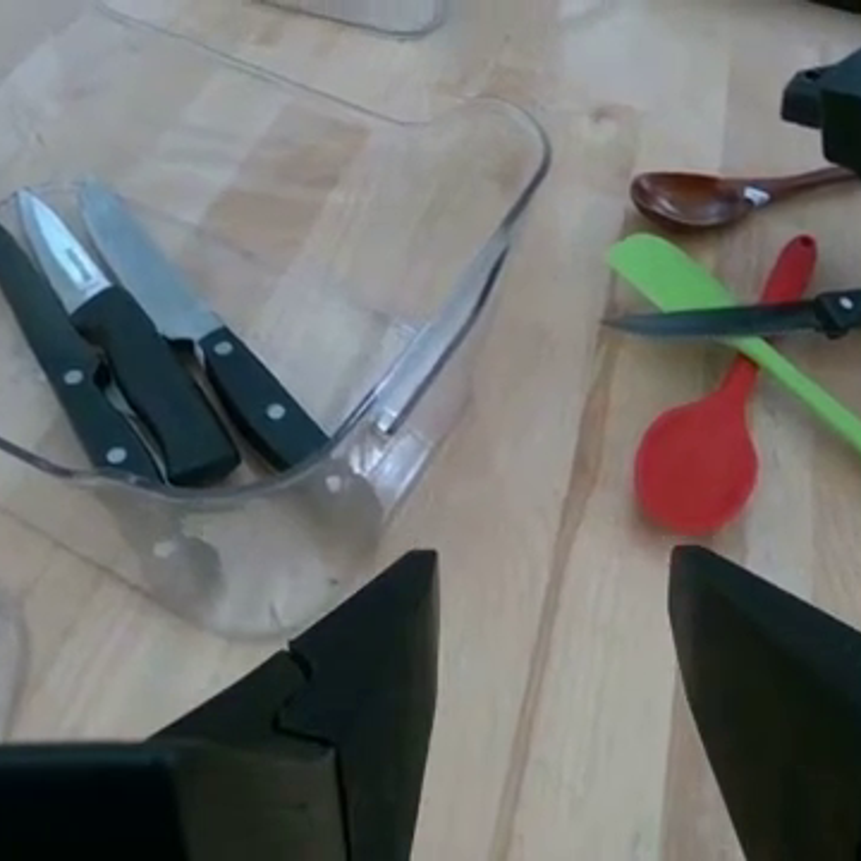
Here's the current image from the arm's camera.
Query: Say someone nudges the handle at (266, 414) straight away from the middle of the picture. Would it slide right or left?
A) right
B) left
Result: B
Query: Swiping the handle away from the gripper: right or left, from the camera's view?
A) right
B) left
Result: B
